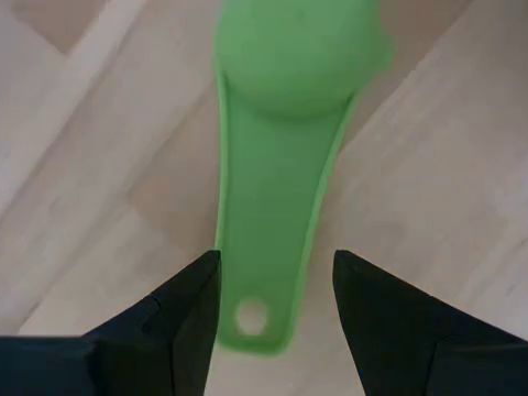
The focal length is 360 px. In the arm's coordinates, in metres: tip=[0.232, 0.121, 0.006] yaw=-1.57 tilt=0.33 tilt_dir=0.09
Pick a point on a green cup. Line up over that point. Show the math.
Green cup: at (288, 131)
Going straight down, the gripper lands at: (275, 260)
Error right in the picture ≈ 0.004 m
Error up in the picture ≈ 0.041 m
Picture right, in the arm's axes = (cos(yaw), sin(yaw)) = (cos(-1.57), sin(-1.57)) = (0.001, -1.000)
Picture up, in the arm's axes = (-sin(yaw), cos(yaw)) = (1.000, 0.001)
Move = error right × picture right + error up × picture up = 0.004 × (0.001, -1.000) + 0.041 × (1.000, 0.001) = (0.041, -0.004) m
Goal = tip + move = (0.232, 0.121) + (0.041, -0.004) = (0.273, 0.117) m
Distance to move = √(0.041² + (-0.004)²) = 0.041 m
Lined up before the move (within 0.02 m)? 0.041 ≥ 0.02, so no
